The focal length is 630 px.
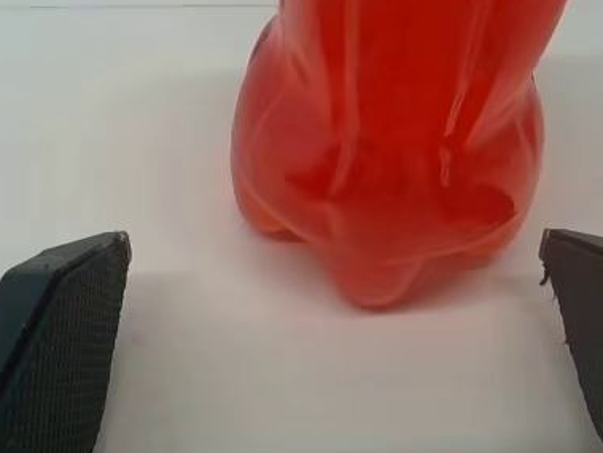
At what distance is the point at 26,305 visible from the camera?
0.228ft

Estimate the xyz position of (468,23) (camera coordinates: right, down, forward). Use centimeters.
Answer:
(2.0, -2.4, 7.2)

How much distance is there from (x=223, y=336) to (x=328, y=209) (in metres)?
0.030

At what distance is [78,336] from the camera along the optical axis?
0.076m

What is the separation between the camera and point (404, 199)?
8.7cm

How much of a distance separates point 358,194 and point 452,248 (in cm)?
1.8

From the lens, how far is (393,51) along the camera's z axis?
0.239 ft

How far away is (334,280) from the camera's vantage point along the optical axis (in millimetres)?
102

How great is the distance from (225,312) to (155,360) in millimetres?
14

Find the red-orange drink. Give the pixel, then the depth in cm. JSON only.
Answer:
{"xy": [414, 85], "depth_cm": 7.6}

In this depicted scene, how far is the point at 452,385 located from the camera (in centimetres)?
9.9

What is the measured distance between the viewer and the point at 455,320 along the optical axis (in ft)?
0.344

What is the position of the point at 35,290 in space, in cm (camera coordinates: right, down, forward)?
(-3.1, 0.7, 7.2)

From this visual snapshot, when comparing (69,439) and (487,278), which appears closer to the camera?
(69,439)

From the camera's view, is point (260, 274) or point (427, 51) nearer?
point (427, 51)

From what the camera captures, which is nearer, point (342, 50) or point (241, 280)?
point (342, 50)

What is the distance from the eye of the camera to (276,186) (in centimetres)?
9.1

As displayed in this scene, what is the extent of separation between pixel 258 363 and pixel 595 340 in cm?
4.9
